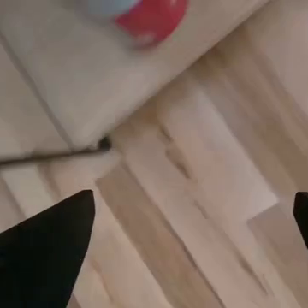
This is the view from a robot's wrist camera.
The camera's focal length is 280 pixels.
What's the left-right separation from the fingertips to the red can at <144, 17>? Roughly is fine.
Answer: 27 mm left.
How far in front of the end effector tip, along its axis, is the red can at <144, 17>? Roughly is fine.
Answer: 65 mm.
